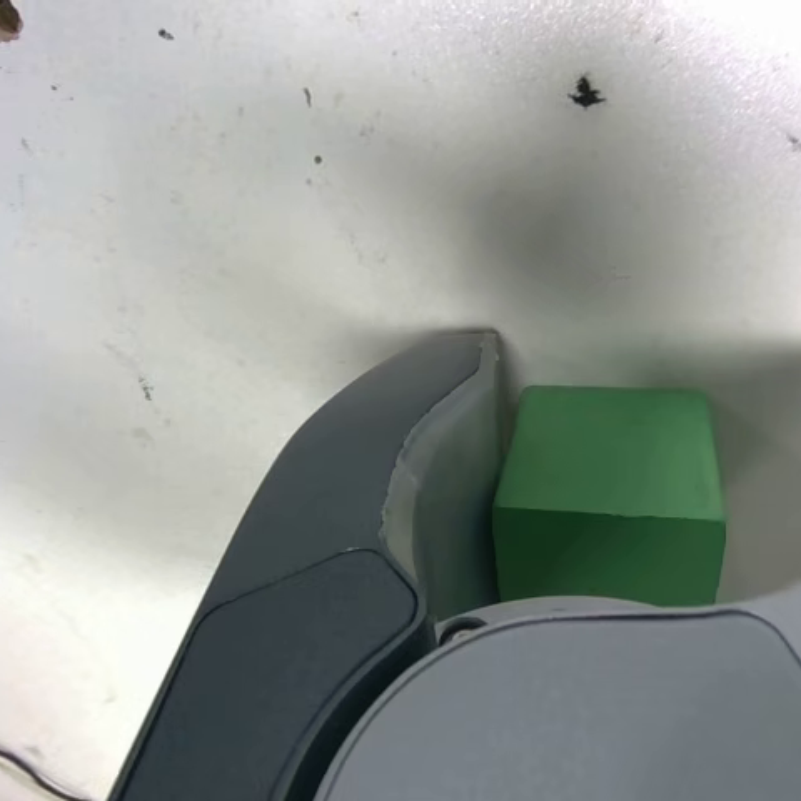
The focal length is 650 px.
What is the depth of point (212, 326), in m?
0.15
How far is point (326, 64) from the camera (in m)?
0.12
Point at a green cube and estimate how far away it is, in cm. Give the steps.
Pixel: (609, 496)
Opposite edges: (498, 493), (722, 498)
Span in the image = √((722 − 498)² + (498 − 493)²) = 224 px
Physical span ≈ 3.9 cm
Depth = focal length × physical span / span in the image = 650 × 3.9 / 224 = 11.3 cm
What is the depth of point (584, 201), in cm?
12.1
